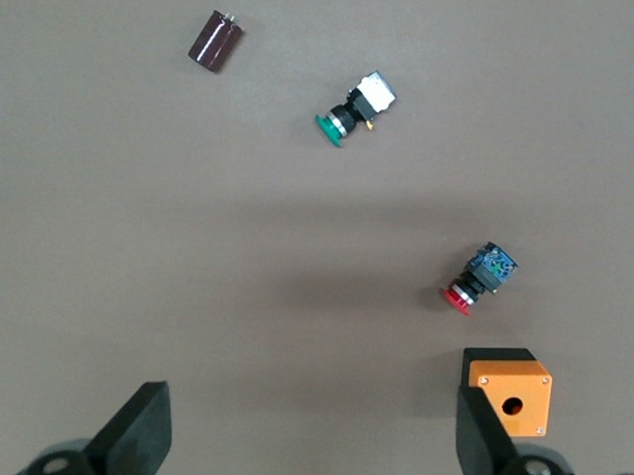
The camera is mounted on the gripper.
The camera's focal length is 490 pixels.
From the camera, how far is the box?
0.496 metres
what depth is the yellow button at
not visible
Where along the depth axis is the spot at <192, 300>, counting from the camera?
0.556 metres
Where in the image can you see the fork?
no fork in this image
